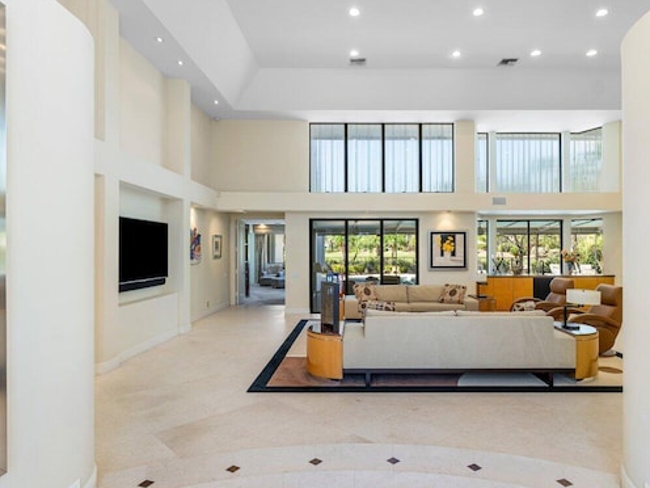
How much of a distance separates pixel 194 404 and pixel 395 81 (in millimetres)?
8071

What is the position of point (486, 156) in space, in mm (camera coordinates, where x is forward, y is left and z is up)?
(11159, -4468, 2391)

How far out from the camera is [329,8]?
6918mm

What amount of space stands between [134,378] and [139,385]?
1.02ft

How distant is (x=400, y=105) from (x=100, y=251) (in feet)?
23.2

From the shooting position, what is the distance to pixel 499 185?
11114 millimetres

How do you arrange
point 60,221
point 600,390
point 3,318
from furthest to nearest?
point 600,390 → point 60,221 → point 3,318

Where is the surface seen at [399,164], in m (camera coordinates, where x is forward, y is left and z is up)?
(10.90, -1.99, 2.10)

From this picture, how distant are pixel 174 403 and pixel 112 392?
90 centimetres

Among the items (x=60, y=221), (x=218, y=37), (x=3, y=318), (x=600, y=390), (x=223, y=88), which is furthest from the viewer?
(x=223, y=88)

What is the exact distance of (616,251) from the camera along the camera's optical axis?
34.2ft

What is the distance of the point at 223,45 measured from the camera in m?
7.60

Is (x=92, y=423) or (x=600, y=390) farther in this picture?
(x=600, y=390)

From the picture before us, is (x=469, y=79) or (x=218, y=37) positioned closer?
(x=218, y=37)

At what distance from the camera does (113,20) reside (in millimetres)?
5709

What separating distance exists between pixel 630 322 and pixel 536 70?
853 centimetres

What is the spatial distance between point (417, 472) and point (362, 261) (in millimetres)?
8262

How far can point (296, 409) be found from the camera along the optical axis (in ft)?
13.3

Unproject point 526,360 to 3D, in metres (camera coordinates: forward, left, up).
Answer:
(4.64, -2.34, -1.35)

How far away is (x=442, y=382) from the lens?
15.9ft

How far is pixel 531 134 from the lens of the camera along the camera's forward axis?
1118 centimetres

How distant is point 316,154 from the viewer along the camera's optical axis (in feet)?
35.9
